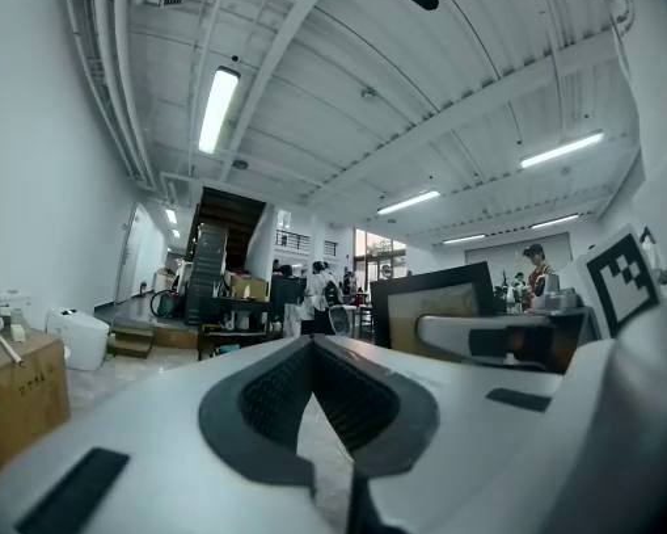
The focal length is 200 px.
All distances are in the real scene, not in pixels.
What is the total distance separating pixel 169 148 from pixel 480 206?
5854 millimetres

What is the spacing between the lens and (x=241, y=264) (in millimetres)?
4637

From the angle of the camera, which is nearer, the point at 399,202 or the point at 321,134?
the point at 321,134

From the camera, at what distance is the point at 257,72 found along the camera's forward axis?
1.15m

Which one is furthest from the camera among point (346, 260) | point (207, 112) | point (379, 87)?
point (346, 260)

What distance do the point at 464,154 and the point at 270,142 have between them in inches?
102.43

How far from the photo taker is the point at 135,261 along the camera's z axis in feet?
10.51

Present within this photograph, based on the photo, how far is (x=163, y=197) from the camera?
10.091 ft

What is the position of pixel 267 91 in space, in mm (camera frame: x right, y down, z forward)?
(-581, -1652, 1372)

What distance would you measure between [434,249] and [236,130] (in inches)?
229.68

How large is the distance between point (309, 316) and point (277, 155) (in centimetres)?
247.9

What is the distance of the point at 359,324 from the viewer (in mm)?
4509

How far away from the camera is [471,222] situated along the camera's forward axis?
4524mm

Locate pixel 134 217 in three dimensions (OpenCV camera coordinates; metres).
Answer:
(-3.869, -0.866, 2.667)

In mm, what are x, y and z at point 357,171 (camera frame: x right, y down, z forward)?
(359, -1345, 2612)

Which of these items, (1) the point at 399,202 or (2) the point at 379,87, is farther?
(1) the point at 399,202

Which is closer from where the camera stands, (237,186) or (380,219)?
(237,186)

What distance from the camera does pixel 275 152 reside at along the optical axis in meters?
2.33

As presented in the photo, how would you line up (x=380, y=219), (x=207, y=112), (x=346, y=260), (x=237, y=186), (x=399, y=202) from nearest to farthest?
(x=207, y=112) → (x=237, y=186) → (x=399, y=202) → (x=380, y=219) → (x=346, y=260)

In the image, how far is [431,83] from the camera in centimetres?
128.9

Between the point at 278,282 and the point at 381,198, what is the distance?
8.341 feet

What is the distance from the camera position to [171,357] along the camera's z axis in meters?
1.92

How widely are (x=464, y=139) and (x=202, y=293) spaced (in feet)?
14.02
